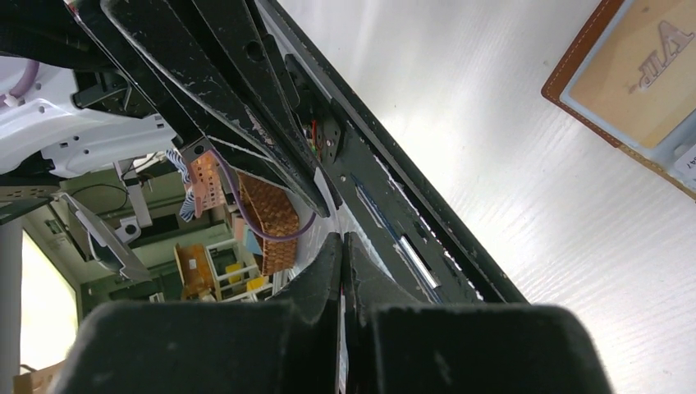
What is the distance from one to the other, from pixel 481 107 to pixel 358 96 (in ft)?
0.619

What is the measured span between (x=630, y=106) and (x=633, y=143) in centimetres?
2.0

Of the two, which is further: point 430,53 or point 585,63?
point 430,53

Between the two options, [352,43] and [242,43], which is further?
[352,43]

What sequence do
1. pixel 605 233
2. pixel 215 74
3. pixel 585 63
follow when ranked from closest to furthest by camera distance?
pixel 215 74, pixel 585 63, pixel 605 233

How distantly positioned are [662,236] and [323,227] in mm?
484

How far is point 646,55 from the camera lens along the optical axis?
176mm

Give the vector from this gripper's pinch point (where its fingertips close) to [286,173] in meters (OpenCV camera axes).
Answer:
(-0.026, -0.028, 0.018)

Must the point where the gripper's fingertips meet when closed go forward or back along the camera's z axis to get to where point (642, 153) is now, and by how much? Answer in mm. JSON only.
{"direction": "forward", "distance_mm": 39}

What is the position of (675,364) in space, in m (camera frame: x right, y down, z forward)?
(0.193, 0.098, 0.207)

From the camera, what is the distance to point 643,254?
0.205m

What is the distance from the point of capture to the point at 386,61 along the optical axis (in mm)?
370

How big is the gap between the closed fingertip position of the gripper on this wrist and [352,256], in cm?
3.9

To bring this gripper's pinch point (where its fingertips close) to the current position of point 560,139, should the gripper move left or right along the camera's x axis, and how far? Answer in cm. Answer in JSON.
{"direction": "right", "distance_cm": 14.2}

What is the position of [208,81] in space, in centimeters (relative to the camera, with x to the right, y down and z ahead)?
(-5.9, -5.0, 15.3)

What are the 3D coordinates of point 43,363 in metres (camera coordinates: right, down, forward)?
(-2.966, 1.618, 3.458)

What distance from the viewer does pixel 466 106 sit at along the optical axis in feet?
0.957

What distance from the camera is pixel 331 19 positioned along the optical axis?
0.443 metres

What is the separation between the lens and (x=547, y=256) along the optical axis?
26.2 cm

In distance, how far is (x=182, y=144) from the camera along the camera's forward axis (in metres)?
0.203

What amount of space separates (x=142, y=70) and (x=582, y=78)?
23.4 cm

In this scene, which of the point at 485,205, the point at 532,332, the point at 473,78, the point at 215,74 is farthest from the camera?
the point at 485,205

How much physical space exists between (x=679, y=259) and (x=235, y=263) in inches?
214.73

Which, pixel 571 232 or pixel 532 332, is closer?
pixel 532 332

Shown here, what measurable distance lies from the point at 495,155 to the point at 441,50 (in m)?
0.102

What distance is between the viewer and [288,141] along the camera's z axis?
0.546 feet

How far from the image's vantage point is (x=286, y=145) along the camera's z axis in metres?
0.167
